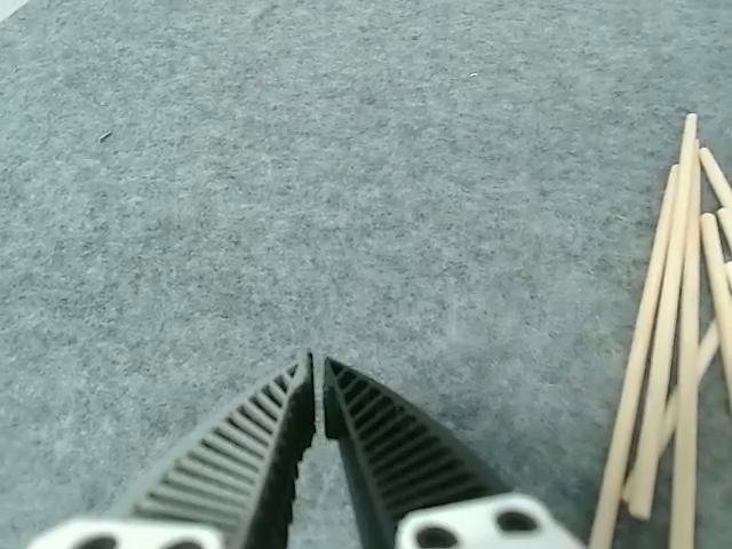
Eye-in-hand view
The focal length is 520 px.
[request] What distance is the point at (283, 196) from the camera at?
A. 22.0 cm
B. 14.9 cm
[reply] A
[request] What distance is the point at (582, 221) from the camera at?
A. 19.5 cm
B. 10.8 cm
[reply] A
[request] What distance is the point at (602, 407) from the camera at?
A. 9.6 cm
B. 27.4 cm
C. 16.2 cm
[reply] C
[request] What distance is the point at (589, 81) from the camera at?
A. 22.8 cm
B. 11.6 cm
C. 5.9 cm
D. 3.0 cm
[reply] A
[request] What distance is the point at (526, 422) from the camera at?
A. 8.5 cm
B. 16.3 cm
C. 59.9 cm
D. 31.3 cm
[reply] B
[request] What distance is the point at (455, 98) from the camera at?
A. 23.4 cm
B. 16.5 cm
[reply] A
